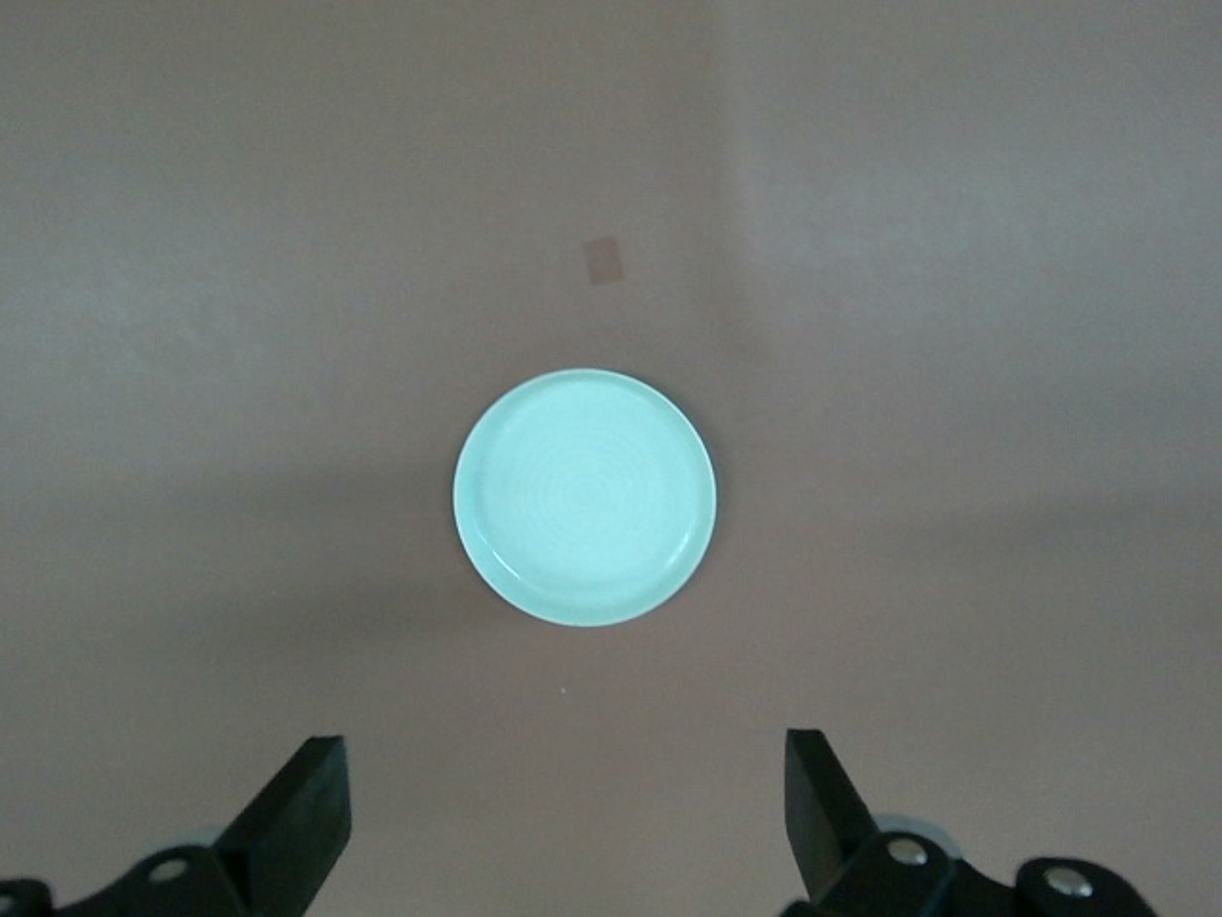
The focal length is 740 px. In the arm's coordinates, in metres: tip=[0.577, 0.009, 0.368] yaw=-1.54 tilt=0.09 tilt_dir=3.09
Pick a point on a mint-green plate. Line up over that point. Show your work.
Mint-green plate: at (583, 478)
Going straight down, the gripper lands at: (606, 463)
Gap right in the image ≈ -0.016 m
Gap up in the image ≈ -0.012 m
Image right, in the arm's axes = (cos(yaw), sin(yaw)) = (cos(-1.54), sin(-1.54)) = (0.031, -1.000)
Image up, in the arm's axes = (-sin(yaw), cos(yaw)) = (1.000, 0.031)
Move = gap right · image right + gap up · image up = -0.016 · (0.031, -1.000) + (-0.012) · (1.000, 0.031) = (-0.012, 0.016) m
New position = tip + move = (0.577, 0.009) + (-0.012, 0.016) = (0.565, 0.025) m
Distance to move = √((-0.012)² + 0.016²) = 0.02000 m
Already lined up (within 0.02 m)? 0.02000 ≥ 0.02, so no
